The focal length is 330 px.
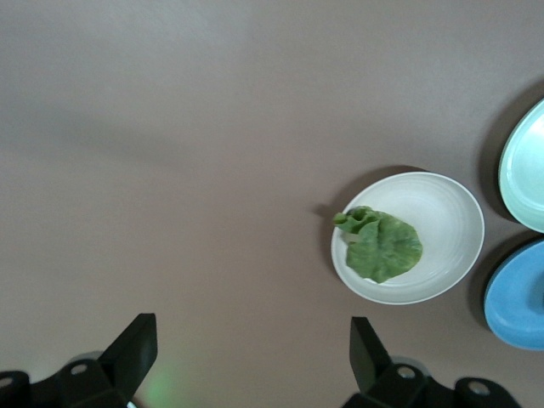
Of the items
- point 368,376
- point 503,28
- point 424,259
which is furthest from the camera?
point 424,259

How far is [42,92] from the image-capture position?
39.7 cm

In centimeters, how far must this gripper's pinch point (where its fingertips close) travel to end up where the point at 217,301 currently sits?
36.4

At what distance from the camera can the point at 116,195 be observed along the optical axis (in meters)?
0.447

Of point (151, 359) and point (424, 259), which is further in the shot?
point (424, 259)

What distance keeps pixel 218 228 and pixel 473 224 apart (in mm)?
344

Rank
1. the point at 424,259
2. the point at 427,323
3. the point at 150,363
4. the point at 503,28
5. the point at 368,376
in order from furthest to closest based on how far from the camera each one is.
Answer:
the point at 427,323 > the point at 424,259 > the point at 503,28 > the point at 150,363 > the point at 368,376

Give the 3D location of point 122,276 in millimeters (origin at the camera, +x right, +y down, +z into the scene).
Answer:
(-230, 105, 497)

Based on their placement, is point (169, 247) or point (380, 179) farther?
point (169, 247)

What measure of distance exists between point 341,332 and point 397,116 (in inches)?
13.40

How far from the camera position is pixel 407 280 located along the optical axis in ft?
1.568

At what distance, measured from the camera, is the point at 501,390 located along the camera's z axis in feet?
0.311

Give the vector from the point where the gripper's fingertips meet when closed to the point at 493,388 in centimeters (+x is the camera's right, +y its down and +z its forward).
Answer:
(7.3, -1.1, -7.1)

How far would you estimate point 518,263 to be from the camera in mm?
455

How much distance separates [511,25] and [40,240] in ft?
2.166

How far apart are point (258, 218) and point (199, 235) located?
0.089m

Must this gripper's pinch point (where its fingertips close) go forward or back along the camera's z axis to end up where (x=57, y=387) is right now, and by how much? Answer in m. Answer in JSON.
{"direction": "back", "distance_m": 0.066}

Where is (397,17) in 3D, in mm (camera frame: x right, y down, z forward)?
(134, -208, 358)

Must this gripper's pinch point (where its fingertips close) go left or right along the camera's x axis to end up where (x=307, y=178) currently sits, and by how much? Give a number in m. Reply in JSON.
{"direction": "right", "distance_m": 0.053}

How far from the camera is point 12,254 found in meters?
0.487

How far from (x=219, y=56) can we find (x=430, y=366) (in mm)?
574

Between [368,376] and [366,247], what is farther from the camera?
[366,247]

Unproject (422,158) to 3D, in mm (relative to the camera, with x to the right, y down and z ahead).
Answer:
(188, -62, 417)

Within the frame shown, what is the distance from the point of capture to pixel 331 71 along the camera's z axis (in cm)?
38.0

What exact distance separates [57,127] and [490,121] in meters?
0.537

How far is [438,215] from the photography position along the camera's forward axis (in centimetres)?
43.9

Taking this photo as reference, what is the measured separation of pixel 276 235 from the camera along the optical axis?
464 mm
